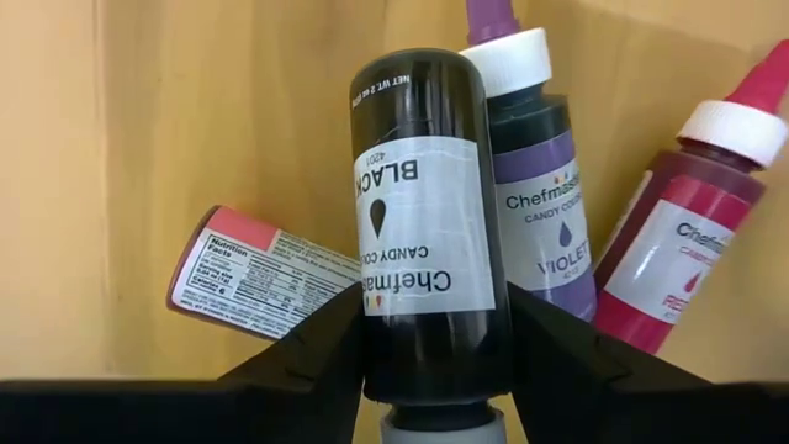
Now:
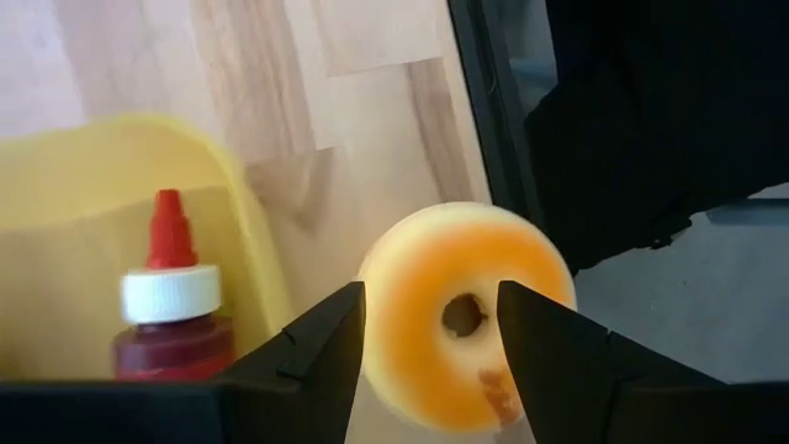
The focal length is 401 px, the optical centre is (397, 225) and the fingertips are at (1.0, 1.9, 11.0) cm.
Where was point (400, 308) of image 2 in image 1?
out of view
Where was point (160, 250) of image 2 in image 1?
[763, 93]
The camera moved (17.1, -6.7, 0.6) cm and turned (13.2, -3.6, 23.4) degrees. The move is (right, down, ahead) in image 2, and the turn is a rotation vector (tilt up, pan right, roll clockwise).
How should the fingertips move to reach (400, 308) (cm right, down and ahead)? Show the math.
In image 1: out of view, so can't triangulate
Depth by eye ≈ 12.8 cm
Right of the camera = (x - centre x) * depth / focal length = (400 - 397) * 12.8 / 401 = 0.1 cm
Down from the camera = (y - centre y) * depth / focal length = (308 - 225) * 12.8 / 401 = 2.6 cm
Offset = (right, down, depth) - fingertips = (0.1, 2.6, 12.8) - (1.0, 1.9, 11.0) = (-0.9, 0.7, 1.8) cm
Between the fingers? maybe
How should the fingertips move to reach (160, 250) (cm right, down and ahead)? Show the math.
In image 1: (763, 93)
Lens distortion: small
Corrected for the turn = (763, 93) rotated by (-13.2, 3.6, -23.4) degrees = (713, 51)
Parallax in x = 713 - 160 = 553 px
Pixels from centre = 713 - 397 = 316 px
Depth = (focal length * move right - pixels from centre * move ahead) / parallax = (401 * 17.1 - 316 * 0.6) / 553 = (6857.1 - 189.6) / 553 = 6667.5 / 553 = 12.1 cm
Right of the camera = (x - centre x) * depth / focal length = (160 - 397) * 12.1 / 401 = -7.2 cm
Down from the camera = (y - centre y) * depth / focal length = (250 - 225) * 12.1 / 401 = 0.8 cm
Offset = (right, down, depth) - fingertips = (-7.2, 0.8, 12.1) - (1.0, 1.9, 11.0) = (-8.2, -1.1, 1.1) cm
Between the fingers? no
